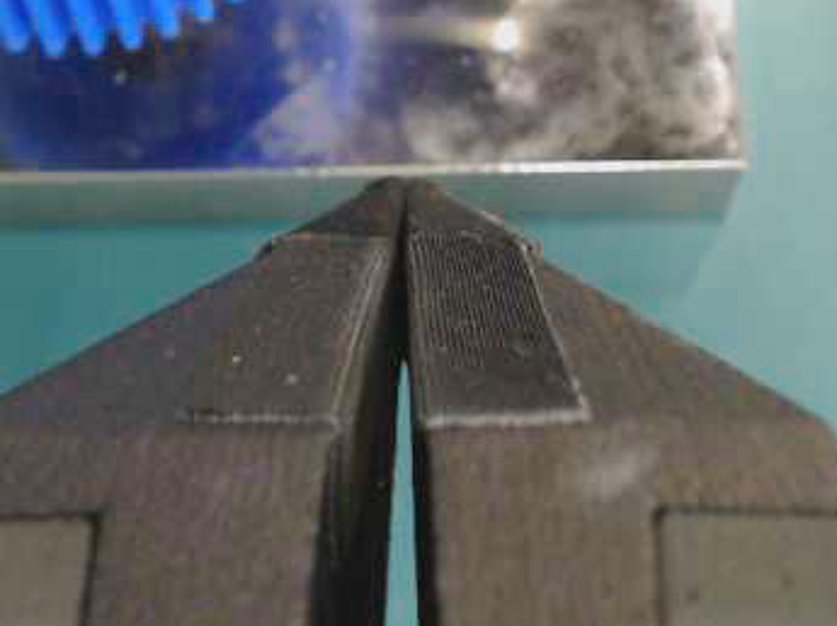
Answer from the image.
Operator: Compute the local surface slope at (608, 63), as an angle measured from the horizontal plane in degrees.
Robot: 1°
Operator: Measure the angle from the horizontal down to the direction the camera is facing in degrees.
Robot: 72°
